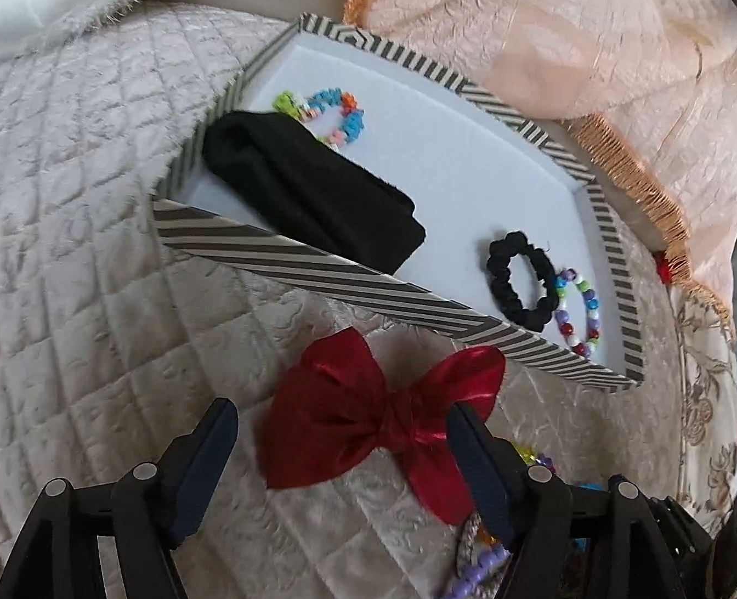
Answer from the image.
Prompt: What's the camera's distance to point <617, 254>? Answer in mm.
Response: About 257mm

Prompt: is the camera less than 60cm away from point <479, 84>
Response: Yes

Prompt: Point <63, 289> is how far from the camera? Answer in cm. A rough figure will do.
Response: About 11cm

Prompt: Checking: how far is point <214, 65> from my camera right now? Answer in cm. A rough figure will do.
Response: About 20cm

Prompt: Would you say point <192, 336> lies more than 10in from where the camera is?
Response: No

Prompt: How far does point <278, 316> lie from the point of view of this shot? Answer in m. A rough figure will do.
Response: About 0.14m

